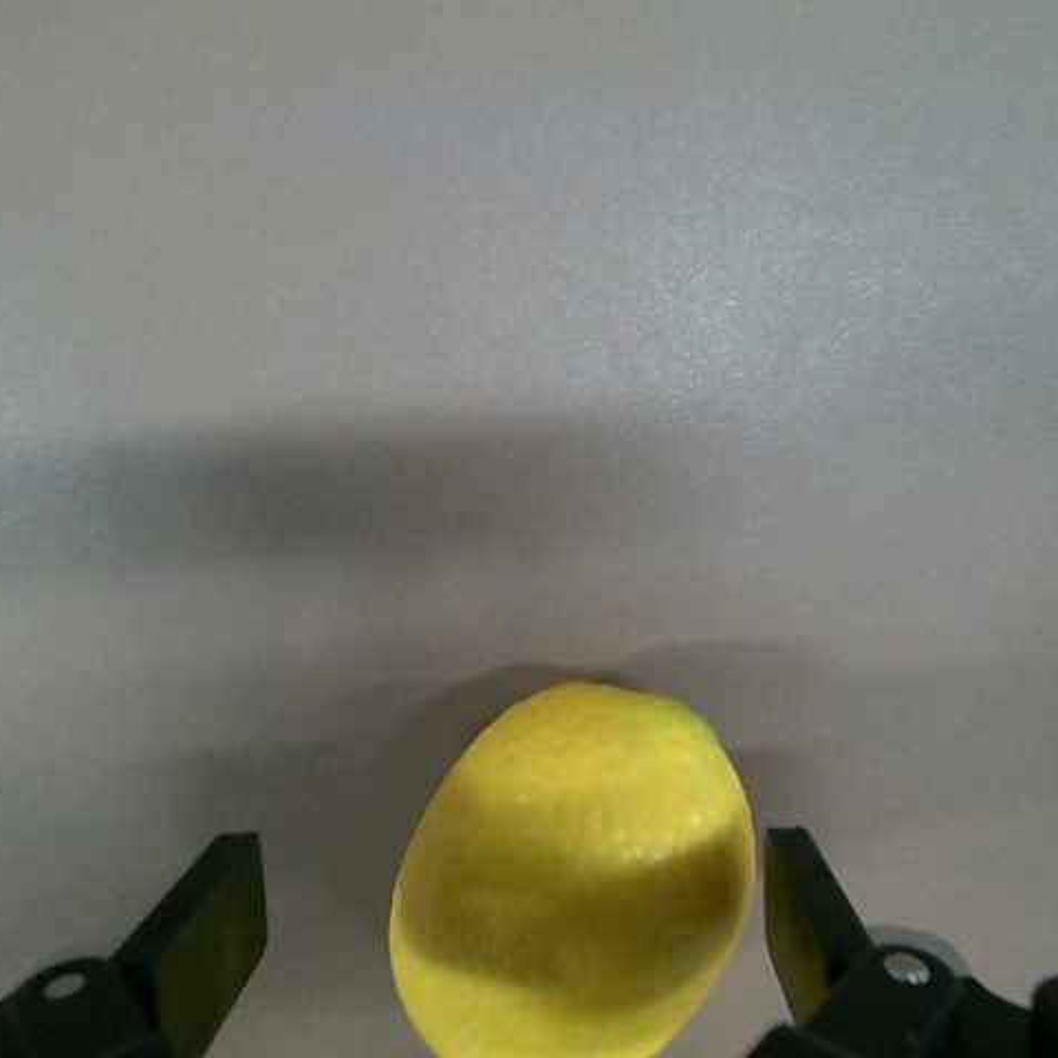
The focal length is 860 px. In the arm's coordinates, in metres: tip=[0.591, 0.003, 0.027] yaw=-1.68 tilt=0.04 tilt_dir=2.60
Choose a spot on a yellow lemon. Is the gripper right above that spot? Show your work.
Yellow lemon: pixel (580, 871)
Spot straight below the gripper: (515, 842)
Error right in the image ~ 0.013 m
Error up in the image ~ 0.007 m (measured parallel to the ground, though from here the point appears below the landing spot)
Image right, in the arm's axes = (cos(yaw), sin(yaw)) = (cos(-1.68), sin(-1.68)) = (-0.109, -0.994)
Image up, in the arm's axes = (-sin(yaw), cos(yaw)) = (0.994, -0.109)
Move = error right * image right + error up * image up = 0.013 * (-0.109, -0.994) + 0.007 * (0.994, -0.109) = (0.006, -0.014) m
Goal = tip + move = (0.591, 0.003) + (0.006, -0.014) = (0.597, -0.011) m
Length of the move = sqrt(0.006**2 + (-0.014)**2) = 0.015 m
Lined up (within 0.02 m)? 0.015 < 0.02, so yes
